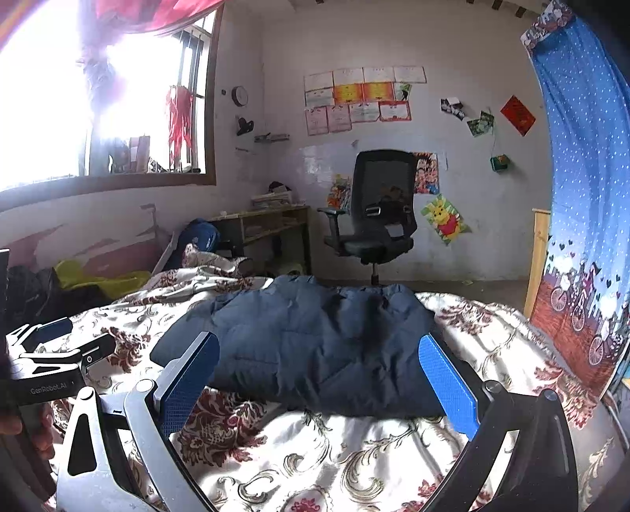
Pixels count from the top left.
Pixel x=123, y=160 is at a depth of 84 centimeters.
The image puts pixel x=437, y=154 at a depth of 182 centimeters.
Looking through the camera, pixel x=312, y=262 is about 246 centimeters away.
